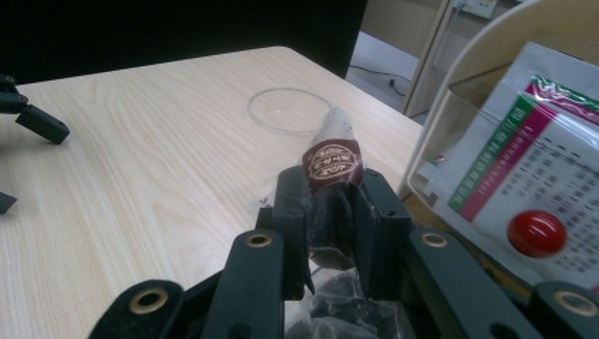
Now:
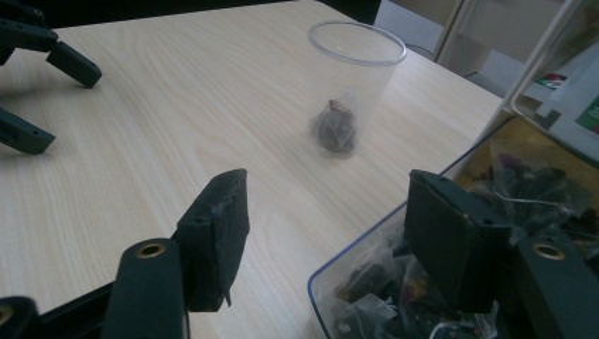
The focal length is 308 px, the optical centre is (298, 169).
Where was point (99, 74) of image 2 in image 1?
[67, 132]
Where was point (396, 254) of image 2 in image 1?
[312, 316]
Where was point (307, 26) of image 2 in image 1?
[274, 73]
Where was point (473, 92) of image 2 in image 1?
hidden
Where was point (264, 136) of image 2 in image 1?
[220, 189]
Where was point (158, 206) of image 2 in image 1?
[111, 265]
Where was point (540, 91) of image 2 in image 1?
[429, 170]
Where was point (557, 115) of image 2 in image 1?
[435, 196]
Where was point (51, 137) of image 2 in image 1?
[13, 199]
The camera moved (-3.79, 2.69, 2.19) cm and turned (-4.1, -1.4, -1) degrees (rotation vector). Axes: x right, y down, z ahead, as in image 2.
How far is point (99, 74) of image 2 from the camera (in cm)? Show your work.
Same point in image 1: (67, 132)
Lens distortion: small
Without the rotation = (67, 132) rotated by (4.1, 1.4, 1) degrees = (77, 106)
Parallax in y = 106 - 74 = 32 px
Pixels from centre = 106 - 169 = -63 px
Depth = (focal length · move down - pixels from centre · move ahead) / parallax = (308 · 2.69 - (-63) · 2.19) / 32 = (828.52 - (-137.97)) / 32 = 966.49 / 32 = 30.2 cm
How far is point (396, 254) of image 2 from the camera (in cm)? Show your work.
Same point in image 1: (312, 316)
Lens distortion: small
Without the rotation = (312, 316) rotated by (4.1, 1.4, 1) degrees = (317, 290)
Parallax in x = 317 - 396 = -79 px
Pixels from centre = 317 - 298 = 19 px
Depth = (focal length · move right - pixels from centre · move ahead) / parallax = (308 · (-3.79) - 19 · 2.19) / (-79) = (-1167.32 - 41.61) / (-79) = -1208.93 / (-79) = 15.3 cm
